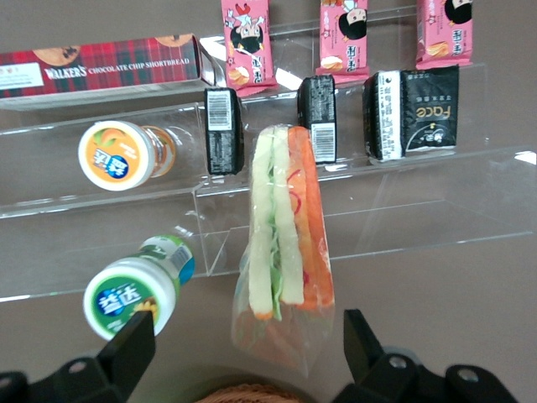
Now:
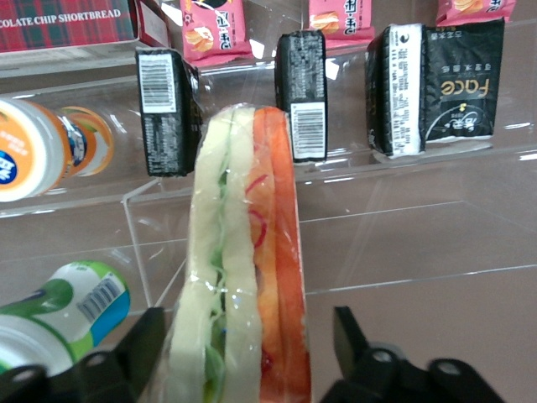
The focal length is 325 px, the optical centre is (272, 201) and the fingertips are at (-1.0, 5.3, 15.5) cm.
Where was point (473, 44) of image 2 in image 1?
[437, 82]
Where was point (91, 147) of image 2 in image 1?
[164, 155]
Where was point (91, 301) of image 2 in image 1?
[175, 259]
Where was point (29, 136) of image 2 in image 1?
[138, 146]
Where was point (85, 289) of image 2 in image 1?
[170, 251]
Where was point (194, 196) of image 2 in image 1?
[253, 183]
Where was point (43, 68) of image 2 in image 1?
[121, 97]
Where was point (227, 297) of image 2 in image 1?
[280, 241]
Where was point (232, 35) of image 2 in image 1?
[263, 73]
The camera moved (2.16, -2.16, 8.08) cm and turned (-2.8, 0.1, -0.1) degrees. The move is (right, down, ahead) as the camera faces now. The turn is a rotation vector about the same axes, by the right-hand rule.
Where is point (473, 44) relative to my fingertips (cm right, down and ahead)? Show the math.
Match in image 1: (437, 82)
Lens distortion: small
With the camera's turn undone = (437, 82) rotated by (2.8, -0.1, 0.1) degrees = (440, 64)
Shift in x = 440 - 473 = -33 px
Pixels from centre = 440 - 272 = 168 px
Depth = (focal length × move right - pixels from centre × move ahead) / shift = (325 × 2.16 - 168 × 8.08) / (-33) = (702 - 1357.44) / (-33) = -655.44 / (-33) = 19.9 cm
Right of the camera ≈ 12.5 cm
Down from the camera ≈ -9.8 cm
Offset = (right, down, depth) - fingertips = (12.5, -9.8, 19.9) - (-1.0, 5.3, 15.5) = (13.5, -15.1, 4.4) cm
Between the fingers? no
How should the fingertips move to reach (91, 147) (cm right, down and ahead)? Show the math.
Match in image 1: (164, 155)
Lens distortion: small
With the camera's turn undone = (164, 155) rotated by (2.8, -0.1, 0.1) degrees = (163, 138)
Shift in x = 163 - 91 = 72 px
Pixels from centre = 163 - 272 = -109 px
Depth = (focal length × move right - pixels from centre × move ahead) / shift = (325 × 2.16 - (-109) × 8.08) / 72 = (702 - (-880.72)) / 72 = 1582.72 / 72 = 22.0 cm
Right of the camera = (x - centre x) × depth / focal length = (91 - 272) × 22.0 / 325 = -12.3 cm
Down from the camera = (y - centre y) × depth / focal length = (147 - 201) × 22.0 / 325 = -3.7 cm
Offset = (right, down, depth) - fingertips = (-12.3, -3.7, 22.0) - (-1.0, 5.3, 15.5) = (-11.3, -9.0, 6.5) cm
Between the fingers? no
